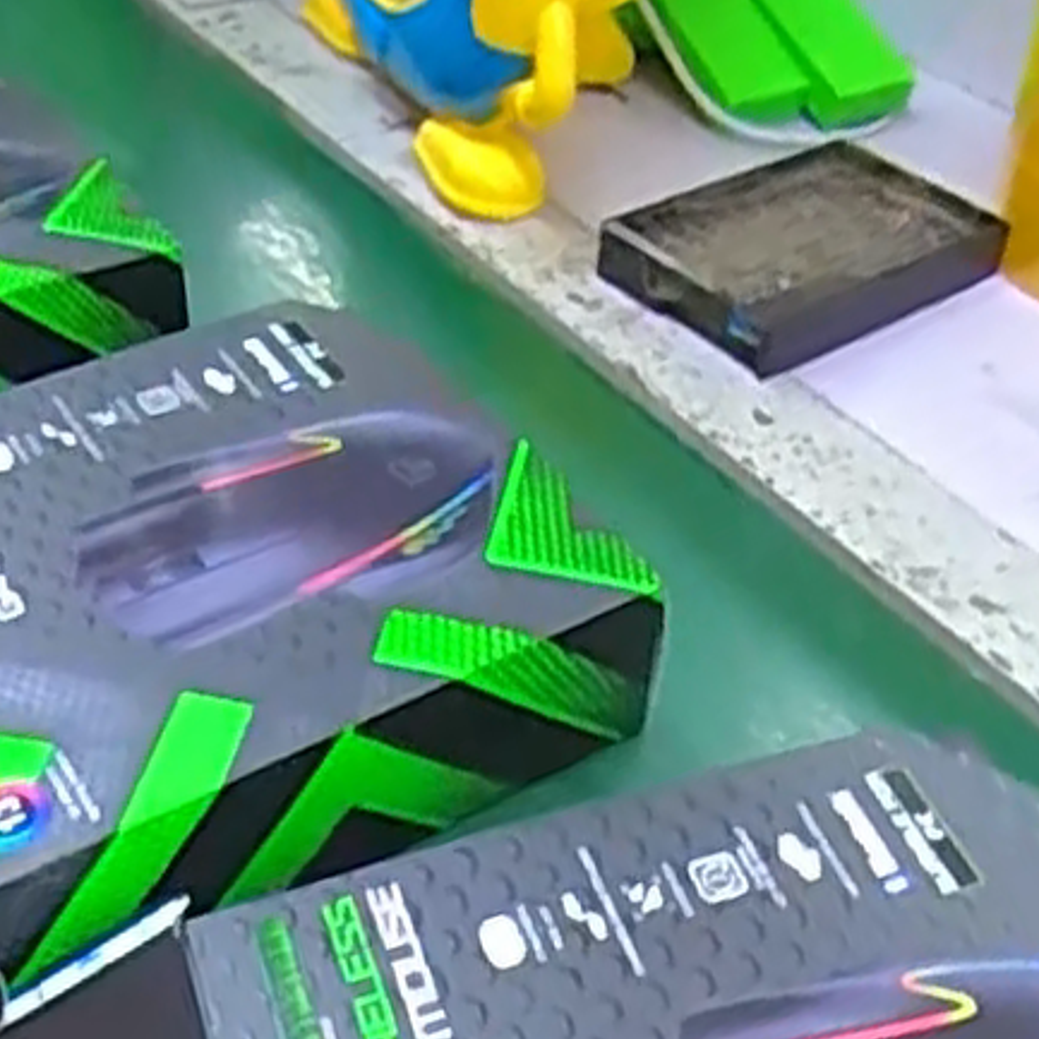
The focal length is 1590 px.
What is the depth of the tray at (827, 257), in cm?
61.1
